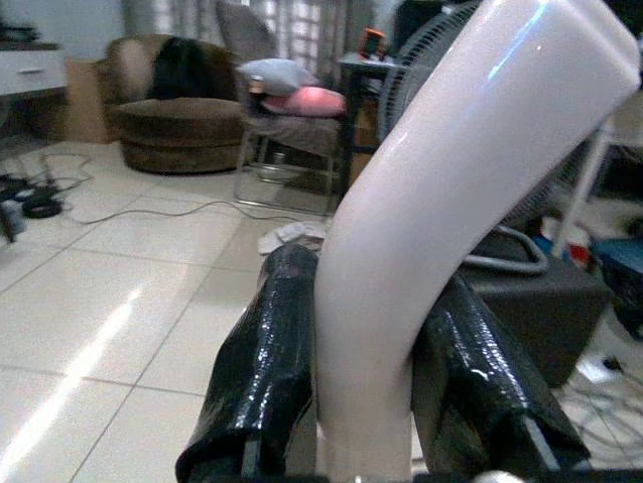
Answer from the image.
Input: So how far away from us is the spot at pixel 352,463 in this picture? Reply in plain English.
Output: The spot at pixel 352,463 has a depth from the camera of 84 millimetres.
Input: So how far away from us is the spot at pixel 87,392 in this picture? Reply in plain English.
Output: The spot at pixel 87,392 has a depth from the camera of 851 millimetres.
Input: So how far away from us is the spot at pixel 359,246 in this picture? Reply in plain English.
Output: The spot at pixel 359,246 has a depth from the camera of 66 millimetres.
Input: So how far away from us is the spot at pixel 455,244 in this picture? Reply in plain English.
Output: The spot at pixel 455,244 has a depth from the camera of 63 millimetres.
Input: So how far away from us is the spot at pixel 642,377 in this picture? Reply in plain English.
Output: The spot at pixel 642,377 has a depth from the camera of 1008 millimetres.
